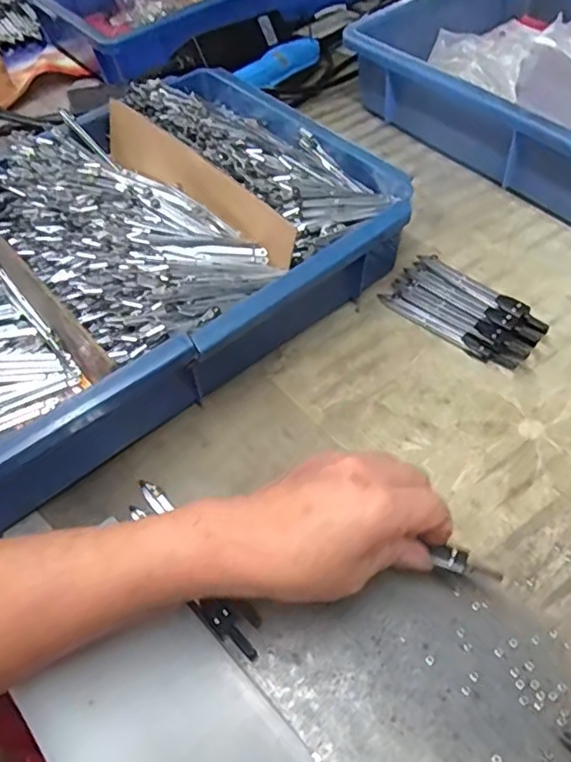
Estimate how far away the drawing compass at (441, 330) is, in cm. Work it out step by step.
Opposite edges: (387, 293), (517, 367)
Physical size ≈ 11.1 cm
Size in pixels = sqrt((517 - 387)^2 + (367 - 293)^2) = 150 px
Focal length ≈ 590 px
Distance from the camera = focal length * physical size / size in pixels = 590 * 11.1 / 150 = 43.7 cm
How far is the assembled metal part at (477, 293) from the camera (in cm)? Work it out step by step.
Opposite edges: (422, 256), (548, 330)
Physical size ≈ 11.1 cm
Size in pixels = sqrt((548 - 422)^2 + (330 - 256)^2) = 146 px
Distance from the camera = focal length * physical size / size in pixels = 590 * 11.1 / 146 = 44.9 cm
